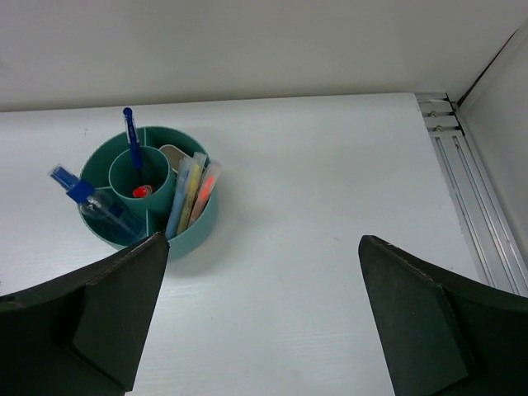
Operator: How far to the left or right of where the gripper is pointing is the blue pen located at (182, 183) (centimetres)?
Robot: 8.2 to the left
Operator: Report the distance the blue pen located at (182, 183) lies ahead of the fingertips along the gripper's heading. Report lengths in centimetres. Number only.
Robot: 14.9
